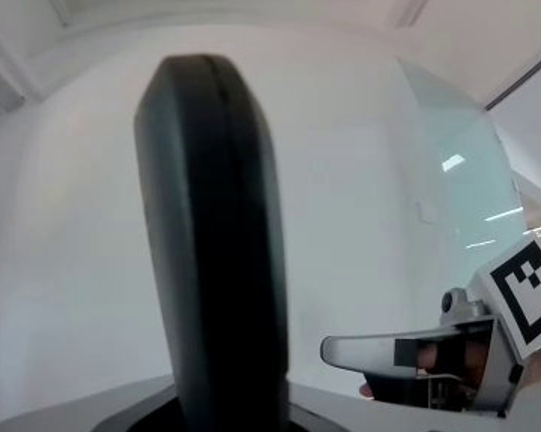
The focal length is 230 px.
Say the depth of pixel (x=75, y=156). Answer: That's 27.6 in.
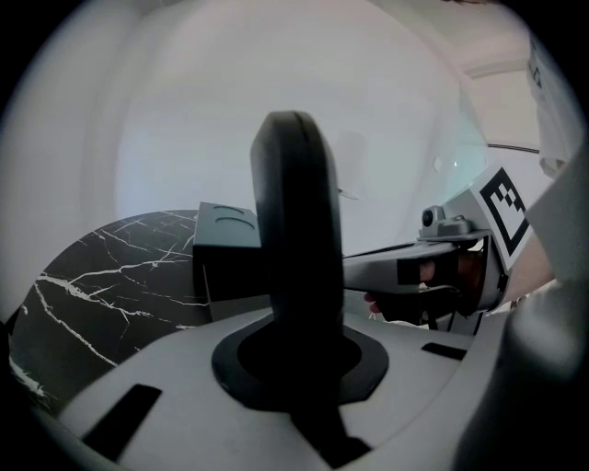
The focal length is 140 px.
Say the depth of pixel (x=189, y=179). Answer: That's 19.3 in.
